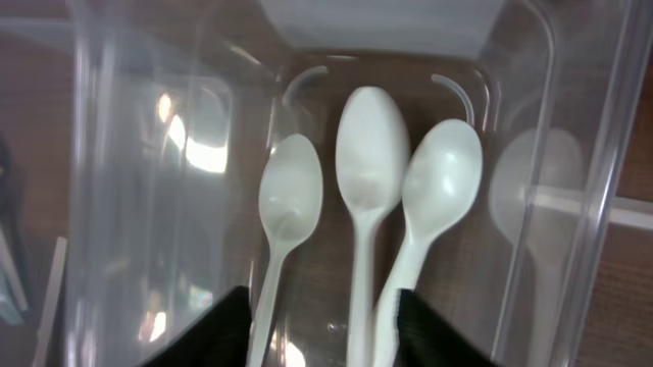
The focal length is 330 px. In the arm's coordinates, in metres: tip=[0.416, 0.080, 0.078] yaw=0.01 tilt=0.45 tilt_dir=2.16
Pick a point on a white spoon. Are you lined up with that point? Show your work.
White spoon: pixel (443, 174)
Spot straight below the gripper: (362, 241)
Error right in the picture: about 0.038 m
Error up in the picture: about 0.036 m
Picture right, in the arm's axes = (cos(yaw), sin(yaw)) = (cos(0.01), sin(0.01)) = (1.000, 0.010)
Picture up, in the arm's axes = (-sin(yaw), cos(yaw)) = (-0.010, 1.000)
Move = error right * picture right + error up * picture up = 0.038 * (1.000, 0.010) + 0.036 * (-0.010, 1.000) = (0.038, 0.036) m
Target = tip + move = (0.416, 0.080) + (0.038, 0.036) = (0.454, 0.116) m
Distance to move = sqrt(0.038^2 + 0.036^2) = 0.052 m
Lined up (within 0.02 m)? 0.052 >= 0.02, so no
